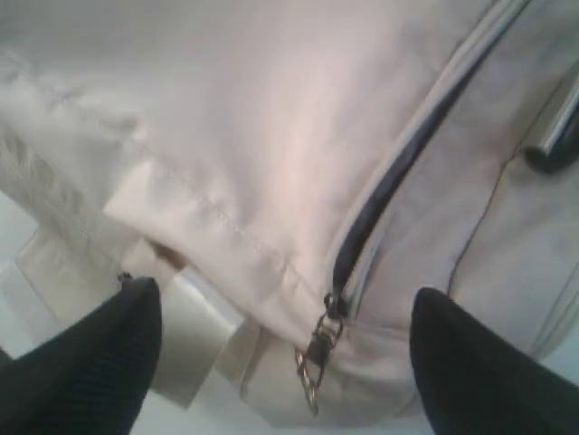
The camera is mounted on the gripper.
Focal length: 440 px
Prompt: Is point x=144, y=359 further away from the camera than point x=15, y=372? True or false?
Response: true

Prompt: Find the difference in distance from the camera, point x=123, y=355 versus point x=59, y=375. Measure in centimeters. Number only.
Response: 2.3

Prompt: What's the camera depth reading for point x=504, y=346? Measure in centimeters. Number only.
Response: 9.0

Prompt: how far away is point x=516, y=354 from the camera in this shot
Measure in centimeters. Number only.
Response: 8.7

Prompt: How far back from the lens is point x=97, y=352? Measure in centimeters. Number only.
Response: 8.2

